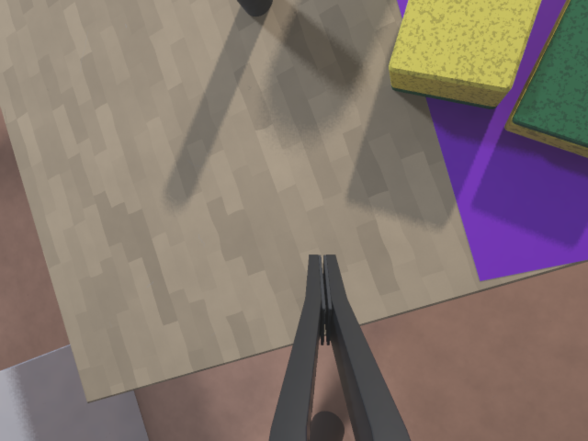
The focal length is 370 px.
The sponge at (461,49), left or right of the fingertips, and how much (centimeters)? 8.6 centimeters to the right.
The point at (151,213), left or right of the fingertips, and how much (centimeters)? 14.6 centimeters to the left.
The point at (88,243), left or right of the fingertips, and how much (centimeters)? 21.7 centimeters to the left.
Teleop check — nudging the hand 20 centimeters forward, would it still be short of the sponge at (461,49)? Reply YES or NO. NO.
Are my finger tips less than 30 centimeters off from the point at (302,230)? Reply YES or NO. YES.
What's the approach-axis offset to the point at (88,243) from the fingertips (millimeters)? About 165 millimeters.
